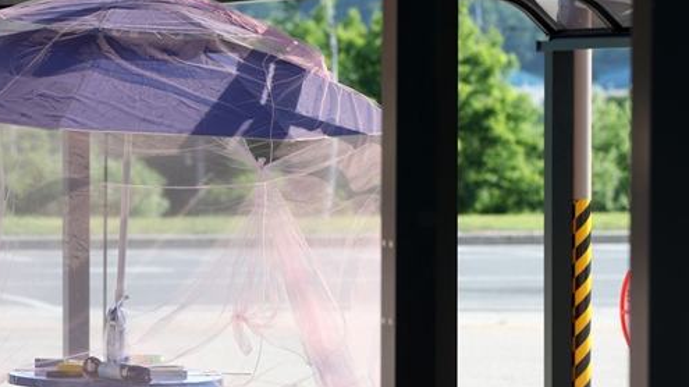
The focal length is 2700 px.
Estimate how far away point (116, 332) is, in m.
10.988
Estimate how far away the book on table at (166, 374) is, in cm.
1084.8
